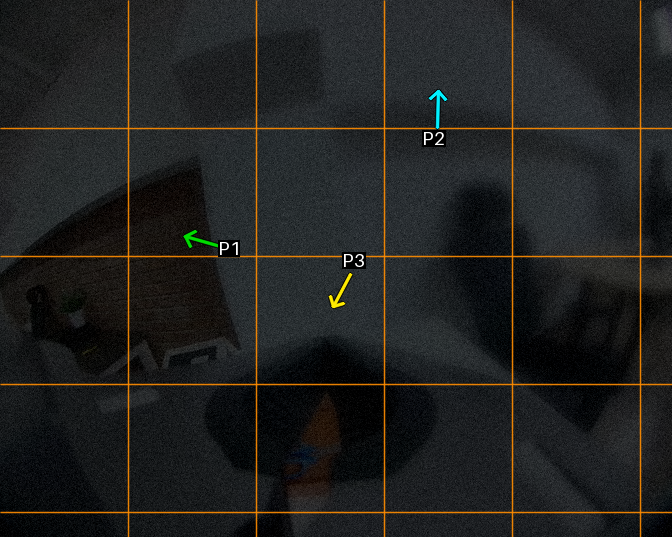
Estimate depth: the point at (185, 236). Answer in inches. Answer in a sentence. From the look of it, the point at (185, 236) is 25.6 inches from the camera.
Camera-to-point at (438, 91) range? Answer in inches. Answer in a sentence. Relative to the camera, the point at (438, 91) sits at a depth of 18.6 inches.
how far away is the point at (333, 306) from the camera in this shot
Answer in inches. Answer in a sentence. The estimated depth of the point at (333, 306) from the camera is 22.3 inches.
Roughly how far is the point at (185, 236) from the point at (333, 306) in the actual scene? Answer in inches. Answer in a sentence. The distance of the point at (185, 236) from the point at (333, 306) is about 26.1 inches.
